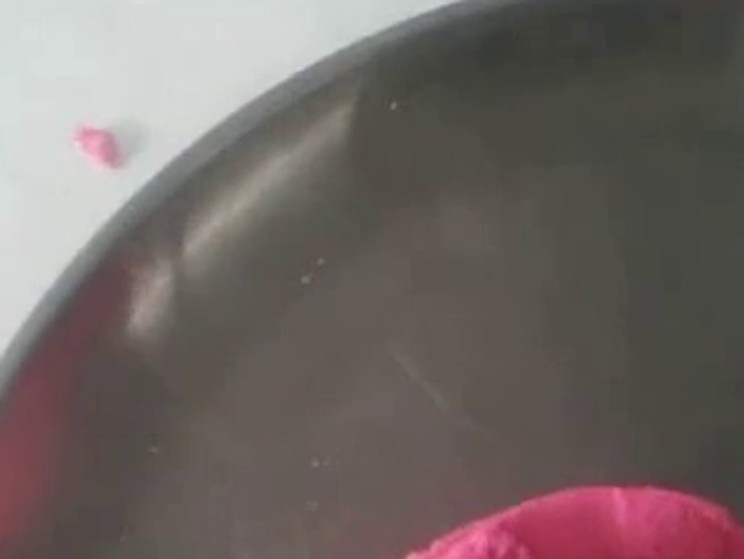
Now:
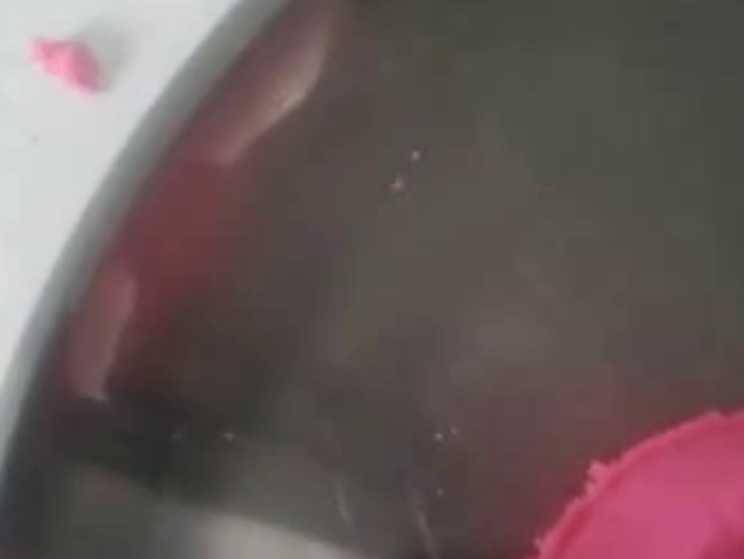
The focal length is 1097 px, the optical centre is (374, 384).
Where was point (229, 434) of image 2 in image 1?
[172, 412]
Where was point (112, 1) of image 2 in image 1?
[136, 110]
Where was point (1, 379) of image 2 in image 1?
[5, 355]
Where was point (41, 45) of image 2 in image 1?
[82, 131]
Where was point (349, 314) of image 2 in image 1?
[277, 335]
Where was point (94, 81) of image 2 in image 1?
[114, 161]
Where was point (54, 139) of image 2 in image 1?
[78, 194]
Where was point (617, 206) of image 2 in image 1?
[482, 280]
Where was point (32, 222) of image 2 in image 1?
[51, 248]
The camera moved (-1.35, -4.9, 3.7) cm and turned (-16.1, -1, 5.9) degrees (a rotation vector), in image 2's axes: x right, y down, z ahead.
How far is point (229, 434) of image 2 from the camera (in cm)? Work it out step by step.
Same point in image 1: (172, 412)
Lens distortion: small
Corrected for the turn = (172, 412) rotated by (16.1, 1, -5.9) degrees = (174, 119)
Disparity in y = 119 - 434 = -315 px
Pixels from centre = 119 - 384 = -265 px
Depth = (focal length · move down - pixels from centre · move ahead) / disparity = (1097 · (-4.9) - (-265) · 3.7) / (-315) = (-5375.3 - (-980.5)) / (-315) = -4394.8 / (-315) = 14.0 cm
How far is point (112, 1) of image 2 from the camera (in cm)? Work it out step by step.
Same point in image 1: (136, 110)
Lens distortion: small
Corrected for the turn = (136, 110) rotated by (16.1, 1, -5.9) degrees = (82, -220)
Disparity in y = -220 - 1 = -221 px
Pixels from centre = -220 - 384 = -604 px
Depth = (focal length · move down - pixels from centre · move ahead) / disparity = (1097 · (-4.9) - (-604) · 3.7) / (-221) = (-5375.3 - (-2234.8)) / (-221) = -3140.5 / (-221) = 14.2 cm
